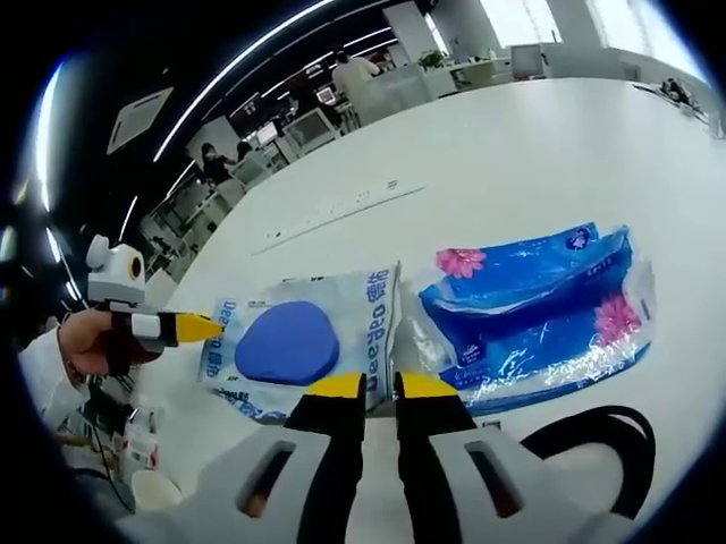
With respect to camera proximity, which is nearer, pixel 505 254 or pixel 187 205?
pixel 505 254

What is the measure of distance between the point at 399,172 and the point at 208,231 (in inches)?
195.16

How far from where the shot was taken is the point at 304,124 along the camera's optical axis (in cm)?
207.5

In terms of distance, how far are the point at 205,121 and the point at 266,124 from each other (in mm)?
2640

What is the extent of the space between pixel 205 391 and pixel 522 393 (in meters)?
0.294

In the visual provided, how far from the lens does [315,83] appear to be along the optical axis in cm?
239.7

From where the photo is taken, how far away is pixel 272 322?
0.628 feet

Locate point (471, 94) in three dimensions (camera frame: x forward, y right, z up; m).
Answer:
(0.558, 0.294, 0.525)

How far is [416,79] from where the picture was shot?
1.057 m

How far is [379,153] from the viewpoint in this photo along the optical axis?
1.410ft

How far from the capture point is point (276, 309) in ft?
0.659

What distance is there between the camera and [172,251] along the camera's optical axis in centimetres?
356.5

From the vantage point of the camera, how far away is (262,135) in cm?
291.2

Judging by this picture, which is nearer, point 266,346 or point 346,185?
point 266,346

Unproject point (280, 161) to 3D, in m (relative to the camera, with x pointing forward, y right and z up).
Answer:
(3.057, -1.381, 1.500)

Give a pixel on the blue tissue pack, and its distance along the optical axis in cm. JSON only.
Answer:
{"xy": [533, 312], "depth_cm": 10.0}

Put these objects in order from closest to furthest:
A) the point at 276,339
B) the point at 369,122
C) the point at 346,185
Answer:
the point at 276,339, the point at 346,185, the point at 369,122

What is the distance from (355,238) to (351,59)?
2.527 meters
